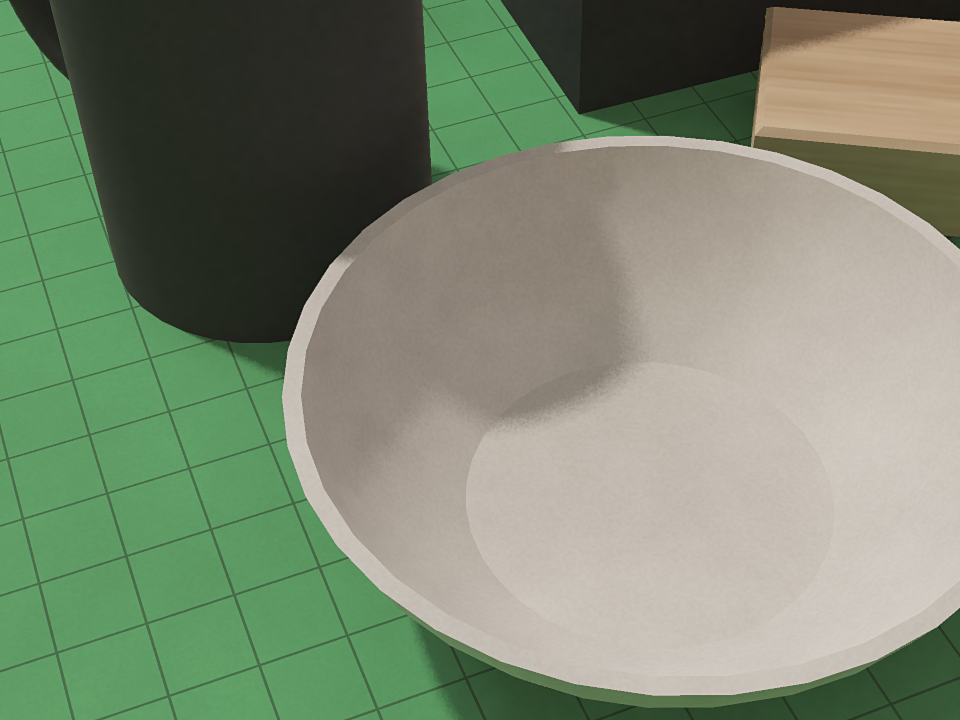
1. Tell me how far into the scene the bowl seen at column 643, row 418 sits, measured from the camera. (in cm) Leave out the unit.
29
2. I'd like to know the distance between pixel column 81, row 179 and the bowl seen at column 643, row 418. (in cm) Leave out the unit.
14
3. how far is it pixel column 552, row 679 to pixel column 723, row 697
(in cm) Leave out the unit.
2
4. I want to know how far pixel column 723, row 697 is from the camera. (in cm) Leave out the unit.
21
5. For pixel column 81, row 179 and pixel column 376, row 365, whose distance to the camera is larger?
pixel column 81, row 179
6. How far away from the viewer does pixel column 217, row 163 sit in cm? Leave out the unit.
28
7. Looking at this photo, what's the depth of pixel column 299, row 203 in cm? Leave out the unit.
29
